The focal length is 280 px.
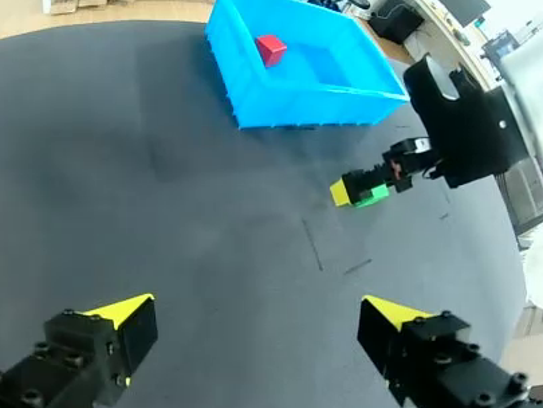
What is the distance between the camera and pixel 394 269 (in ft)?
0.971

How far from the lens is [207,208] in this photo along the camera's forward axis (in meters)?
0.229

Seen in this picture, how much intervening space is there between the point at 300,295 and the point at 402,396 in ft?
0.566

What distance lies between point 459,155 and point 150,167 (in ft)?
0.814

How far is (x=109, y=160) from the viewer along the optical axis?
0.205 m

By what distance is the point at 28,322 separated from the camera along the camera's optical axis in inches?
5.19

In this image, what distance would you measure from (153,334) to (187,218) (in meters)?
0.124

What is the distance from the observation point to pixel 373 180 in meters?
0.227

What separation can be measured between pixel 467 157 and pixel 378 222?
149mm

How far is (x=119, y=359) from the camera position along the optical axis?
0.071 m

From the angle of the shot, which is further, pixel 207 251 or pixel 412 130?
pixel 412 130

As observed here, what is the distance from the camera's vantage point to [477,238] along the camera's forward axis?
428 mm

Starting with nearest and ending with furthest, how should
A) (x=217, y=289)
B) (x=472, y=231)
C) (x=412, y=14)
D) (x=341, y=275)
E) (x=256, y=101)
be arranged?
1. (x=217, y=289)
2. (x=256, y=101)
3. (x=341, y=275)
4. (x=472, y=231)
5. (x=412, y=14)

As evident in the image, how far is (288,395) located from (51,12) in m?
1.901

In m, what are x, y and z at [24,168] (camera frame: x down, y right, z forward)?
(-0.028, -0.204, 0.166)

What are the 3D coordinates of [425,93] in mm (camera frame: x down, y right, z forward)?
(-86, 124, 188)

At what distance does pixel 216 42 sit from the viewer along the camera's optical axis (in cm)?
28.0

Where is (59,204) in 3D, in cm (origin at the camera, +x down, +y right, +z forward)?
(0.2, -16.4, 17.4)

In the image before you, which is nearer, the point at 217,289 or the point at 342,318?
the point at 217,289

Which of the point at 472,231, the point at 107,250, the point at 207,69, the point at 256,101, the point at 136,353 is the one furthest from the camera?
the point at 472,231

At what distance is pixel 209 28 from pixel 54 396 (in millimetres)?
359

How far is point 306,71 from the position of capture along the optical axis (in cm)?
34.8
